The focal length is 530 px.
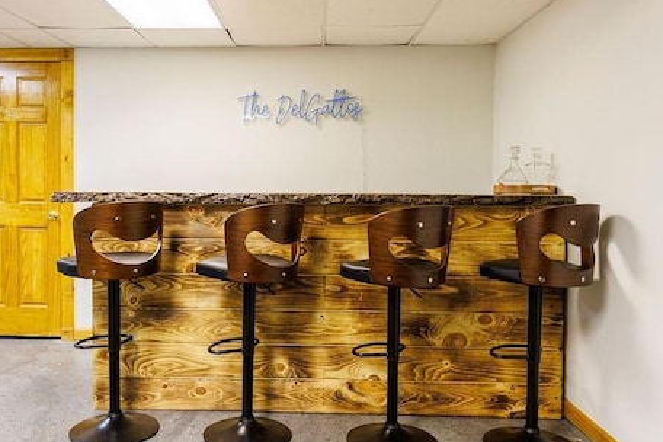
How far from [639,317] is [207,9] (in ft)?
10.0

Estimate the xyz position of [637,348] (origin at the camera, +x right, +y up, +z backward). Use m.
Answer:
(1.39, -0.58, -2.58)

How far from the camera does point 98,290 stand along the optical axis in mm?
2910

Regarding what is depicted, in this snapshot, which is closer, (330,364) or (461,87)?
(330,364)

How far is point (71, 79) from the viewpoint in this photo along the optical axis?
4.32m

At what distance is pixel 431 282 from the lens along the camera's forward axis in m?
2.49

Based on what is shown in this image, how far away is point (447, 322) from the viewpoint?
3.06 metres

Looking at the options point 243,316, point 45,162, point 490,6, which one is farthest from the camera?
point 45,162

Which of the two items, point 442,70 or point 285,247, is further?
point 442,70

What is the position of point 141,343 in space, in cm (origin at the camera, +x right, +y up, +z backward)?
(-109, -70, -296)

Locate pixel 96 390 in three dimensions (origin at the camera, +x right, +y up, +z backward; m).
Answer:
(-1.37, -0.99, -2.98)

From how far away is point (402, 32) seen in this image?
4.06 m

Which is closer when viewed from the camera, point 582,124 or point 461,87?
point 582,124

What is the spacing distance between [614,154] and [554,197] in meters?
0.34

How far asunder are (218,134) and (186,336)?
2045 mm

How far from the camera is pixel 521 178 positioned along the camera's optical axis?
12.4 ft

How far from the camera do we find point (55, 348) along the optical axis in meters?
4.18

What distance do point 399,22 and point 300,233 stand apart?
2.01 m

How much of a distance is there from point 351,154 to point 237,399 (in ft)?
7.52

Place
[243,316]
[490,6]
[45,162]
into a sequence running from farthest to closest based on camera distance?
[45,162], [490,6], [243,316]

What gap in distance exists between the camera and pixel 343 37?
13.6ft

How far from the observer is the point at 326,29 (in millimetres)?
3942

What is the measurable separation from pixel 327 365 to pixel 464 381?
774 mm
